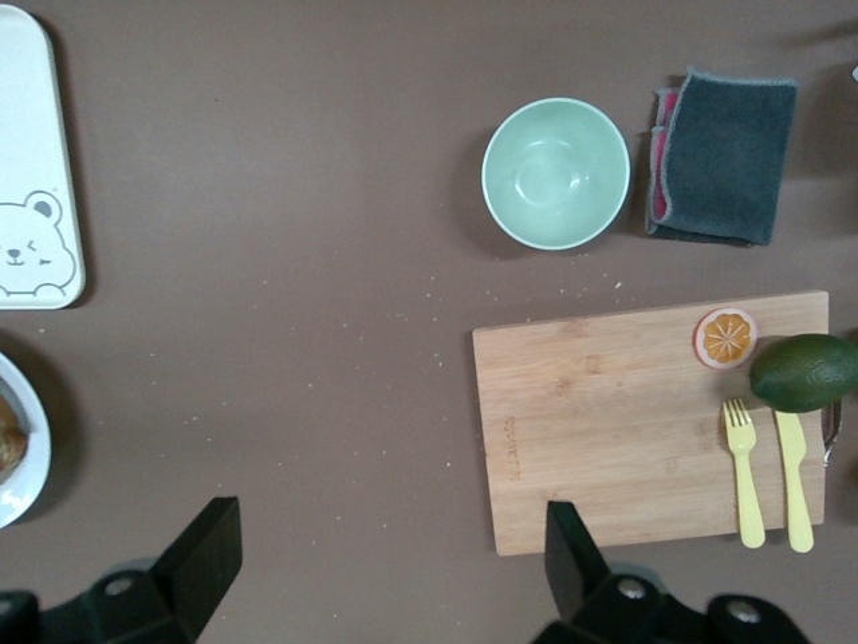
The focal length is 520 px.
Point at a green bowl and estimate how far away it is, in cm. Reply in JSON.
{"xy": [555, 161], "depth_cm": 45.4}
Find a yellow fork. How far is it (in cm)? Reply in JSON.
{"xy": [738, 419], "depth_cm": 48.7}
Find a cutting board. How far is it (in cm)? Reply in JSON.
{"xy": [599, 405], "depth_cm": 49.7}
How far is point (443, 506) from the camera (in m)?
0.537
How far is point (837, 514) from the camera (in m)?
0.525
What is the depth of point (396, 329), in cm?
50.3
